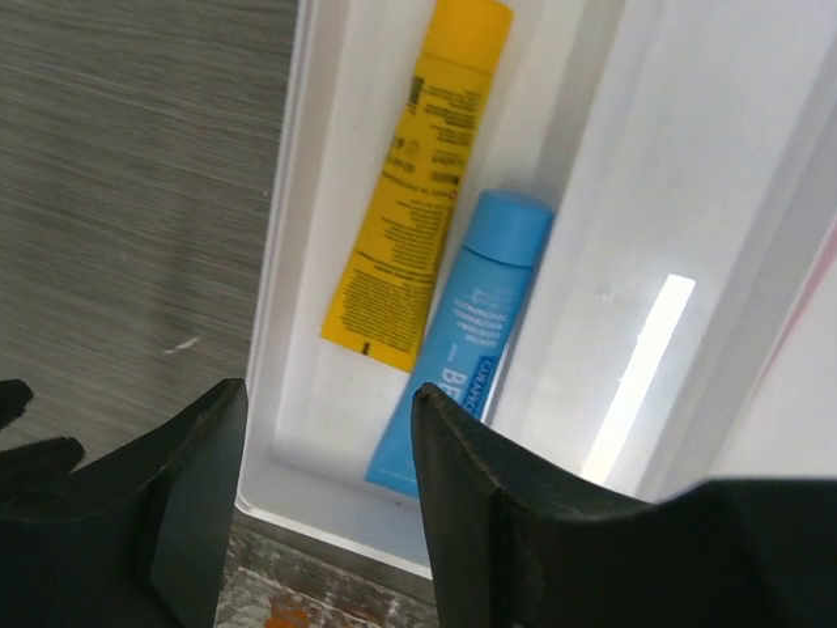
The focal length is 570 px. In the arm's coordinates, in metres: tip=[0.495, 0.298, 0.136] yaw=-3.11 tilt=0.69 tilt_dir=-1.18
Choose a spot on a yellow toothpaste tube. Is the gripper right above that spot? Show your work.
Yellow toothpaste tube: at (375, 321)
Going straight down, the gripper lands at: (395, 309)
Gap right in the image ≈ -0.009 m
Gap up in the image ≈ -0.007 m
Image right, in the arm's axes = (cos(yaw), sin(yaw)) = (cos(-3.11), sin(-3.11)) = (-1.000, -0.032)
Image up, in the arm's axes = (-sin(yaw), cos(yaw)) = (0.032, -1.000)
Move = gap right × image right + gap up × image up = -0.009 × (-1.000, -0.032) + (-0.007) × (0.032, -1.000) = (0.009, 0.007) m
Target = tip + move = (0.495, 0.298) + (0.009, 0.007) = (0.504, 0.305) m
Length of the move = √(0.009² + 0.007²) = 0.011 m
Lined up (within 0.02 m)? 0.011 < 0.02, so yes
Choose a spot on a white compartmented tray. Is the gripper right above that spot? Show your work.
White compartmented tray: at (683, 114)
Going straight down, the gripper lands at: (395, 309)
Gap right in the image ≈ 0.105 m
Gap up in the image ≈ 0.079 m
Image right, in the arm's axes = (cos(yaw), sin(yaw)) = (cos(-3.11), sin(-3.11)) = (-1.000, -0.032)
Image up, in the arm's axes = (-sin(yaw), cos(yaw)) = (0.032, -1.000)
Move = gap right × image right + gap up × image up = 0.105 × (-1.000, -0.032) + 0.079 × (0.032, -1.000) = (-0.102, -0.082) m
Target = tip + move = (0.495, 0.298) + (-0.102, -0.082) = (0.393, 0.216) m
Length of the move = √((-0.102)² + (-0.082)²) = 0.131 m
Lined up (within 0.02 m)? 0.131 ≥ 0.02, so no
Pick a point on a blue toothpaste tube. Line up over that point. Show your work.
Blue toothpaste tube: at (495, 267)
Going straight down, the gripper lands at: (395, 309)
Gap right in the image ≈ 0.041 m
Gap up in the image ≈ 0.022 m
Image right, in the arm's axes = (cos(yaw), sin(yaw)) = (cos(-3.11), sin(-3.11)) = (-1.000, -0.032)
Image up, in the arm's axes = (-sin(yaw), cos(yaw)) = (0.032, -1.000)
Move = gap right × image right + gap up × image up = 0.041 × (-1.000, -0.032) + 0.022 × (0.032, -1.000) = (-0.040, -0.023) m
Target = tip + move = (0.495, 0.298) + (-0.040, -0.023) = (0.455, 0.275) m
Length of the move = √((-0.040)² + (-0.023)²) = 0.046 m
Lined up before the move (within 0.02 m)? 0.046 ≥ 0.02, so no
